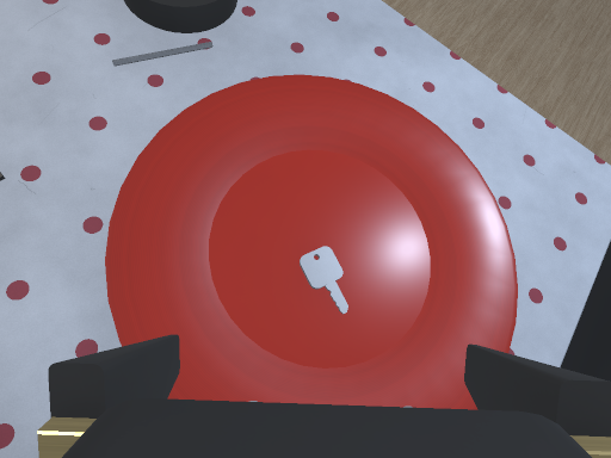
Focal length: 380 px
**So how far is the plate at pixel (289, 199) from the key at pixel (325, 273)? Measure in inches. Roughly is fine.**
approximately 2 in

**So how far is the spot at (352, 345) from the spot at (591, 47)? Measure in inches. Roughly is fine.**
approximately 70 in

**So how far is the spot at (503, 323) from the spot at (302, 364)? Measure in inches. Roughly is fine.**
approximately 5 in

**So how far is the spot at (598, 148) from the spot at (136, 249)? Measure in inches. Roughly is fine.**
approximately 60 in

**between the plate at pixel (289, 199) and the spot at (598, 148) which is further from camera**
the spot at (598, 148)

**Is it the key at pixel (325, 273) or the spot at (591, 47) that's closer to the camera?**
the key at pixel (325, 273)

